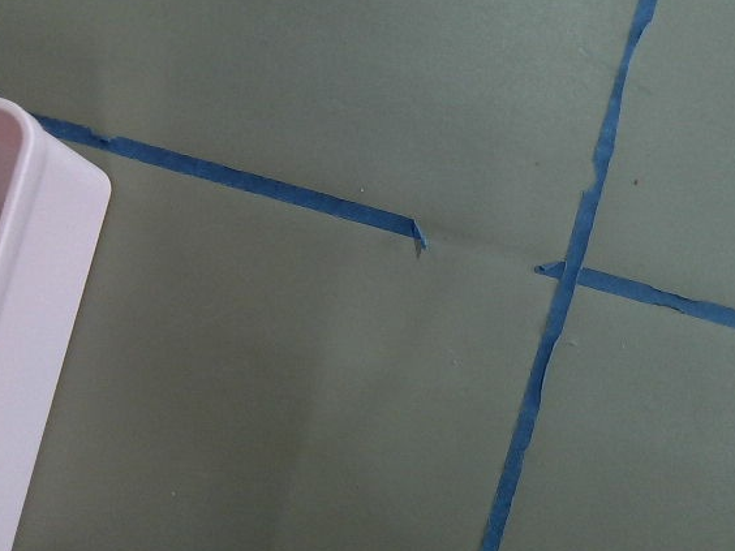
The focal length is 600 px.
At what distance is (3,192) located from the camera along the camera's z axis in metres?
0.325

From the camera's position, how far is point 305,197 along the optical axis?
32.9 centimetres

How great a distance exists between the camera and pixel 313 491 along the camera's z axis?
0.330m

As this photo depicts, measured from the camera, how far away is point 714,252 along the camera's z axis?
0.334 m

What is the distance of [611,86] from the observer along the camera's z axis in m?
0.333

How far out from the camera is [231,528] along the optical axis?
0.329 m

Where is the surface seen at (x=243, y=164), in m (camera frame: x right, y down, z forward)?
(-0.068, -0.060, 0.329)

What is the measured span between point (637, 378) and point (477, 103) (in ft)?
0.575

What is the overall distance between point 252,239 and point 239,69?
0.303 feet

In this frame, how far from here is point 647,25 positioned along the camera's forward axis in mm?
333

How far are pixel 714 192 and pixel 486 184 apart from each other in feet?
0.414

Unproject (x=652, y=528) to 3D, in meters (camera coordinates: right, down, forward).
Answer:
(0.158, 0.140, 0.334)

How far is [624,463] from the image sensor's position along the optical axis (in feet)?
1.094

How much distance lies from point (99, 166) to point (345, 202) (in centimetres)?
13.5

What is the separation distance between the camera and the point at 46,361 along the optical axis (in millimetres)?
300

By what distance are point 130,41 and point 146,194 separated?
84 mm

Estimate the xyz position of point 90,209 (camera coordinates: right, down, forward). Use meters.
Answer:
(-0.140, -0.034, 0.303)

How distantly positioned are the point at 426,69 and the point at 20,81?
22.1 cm
